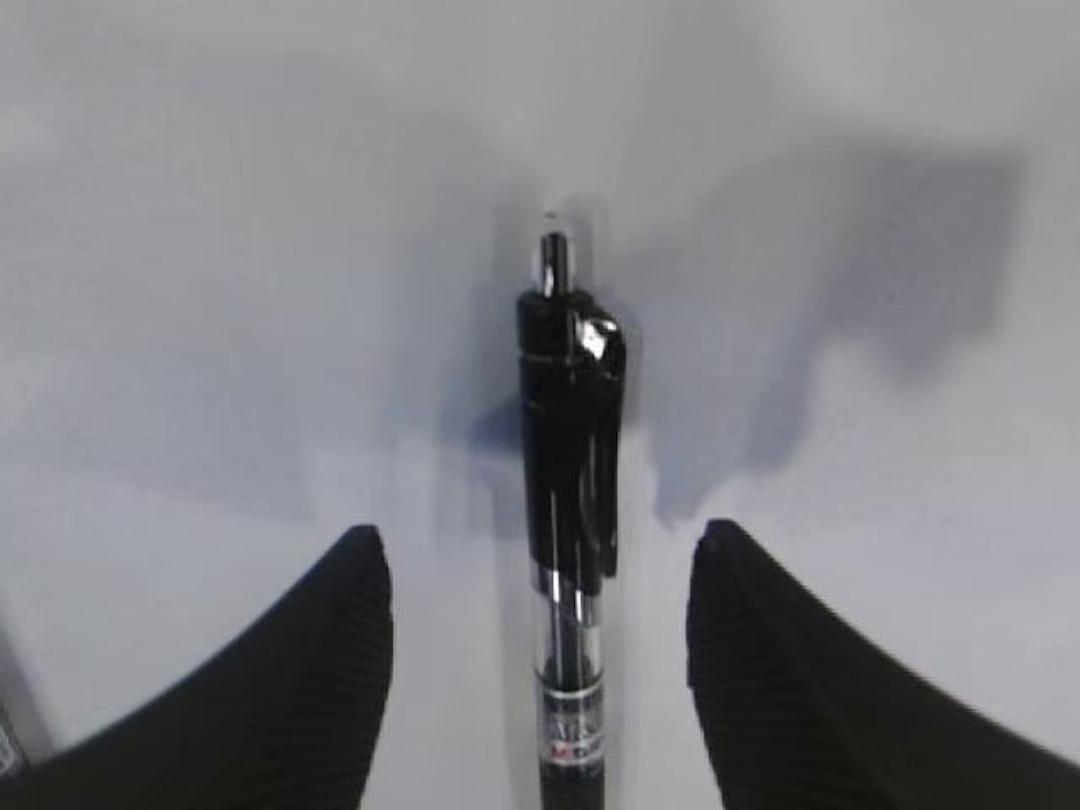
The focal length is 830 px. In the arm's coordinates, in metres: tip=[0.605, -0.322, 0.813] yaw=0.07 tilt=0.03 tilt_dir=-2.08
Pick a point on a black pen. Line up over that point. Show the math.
Black pen: pixel (571, 507)
Going straight down, the gripper lands at: (535, 520)
Gap right in the picture ≈ 0.005 m
Gap up in the picture ≈ 0.004 m
Picture right, in the arm's axes = (cos(yaw), sin(yaw)) = (cos(0.07), sin(0.07)) = (0.998, 0.070)
Picture up, in the arm's axes = (-sin(yaw), cos(yaw)) = (-0.070, 0.998)
Move = gap right * picture right + gap up * picture up = 0.005 * (0.998, 0.070) + 0.004 * (-0.070, 0.998) = (0.005, 0.004) m
New position = tip + move = (0.605, -0.322) + (0.005, 0.004) = (0.610, -0.318) m
Length of the move = sqrt(0.005^2 + 0.004^2) = 0.006 m
Lined up to begin with (within 0.02 m)? 0.006 < 0.02, so yes
